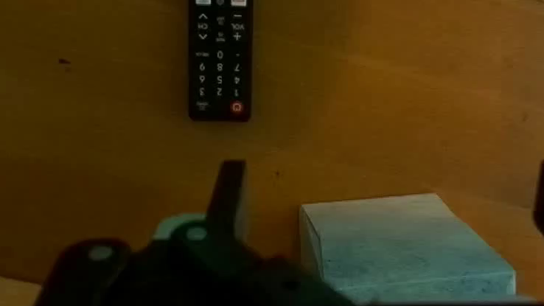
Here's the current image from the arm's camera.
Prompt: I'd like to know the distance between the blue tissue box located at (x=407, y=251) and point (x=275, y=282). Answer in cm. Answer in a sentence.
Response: The real-world distance between the blue tissue box located at (x=407, y=251) and point (x=275, y=282) is approximately 25.8 cm.

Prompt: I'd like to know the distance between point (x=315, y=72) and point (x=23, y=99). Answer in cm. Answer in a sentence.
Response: The real-world distance between point (x=315, y=72) and point (x=23, y=99) is approximately 21.5 cm.

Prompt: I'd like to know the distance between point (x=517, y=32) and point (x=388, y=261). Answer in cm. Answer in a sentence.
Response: The real-world distance between point (x=517, y=32) and point (x=388, y=261) is approximately 20.9 cm.

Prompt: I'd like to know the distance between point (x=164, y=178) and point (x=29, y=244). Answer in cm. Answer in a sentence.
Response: The real-world distance between point (x=164, y=178) and point (x=29, y=244) is approximately 11.5 cm.

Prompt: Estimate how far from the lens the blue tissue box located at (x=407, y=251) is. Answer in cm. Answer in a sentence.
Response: The blue tissue box located at (x=407, y=251) lies at roughly 33.6 cm from the camera.

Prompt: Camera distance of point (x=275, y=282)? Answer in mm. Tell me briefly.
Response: The distance between the lens and point (x=275, y=282) is 95 mm.

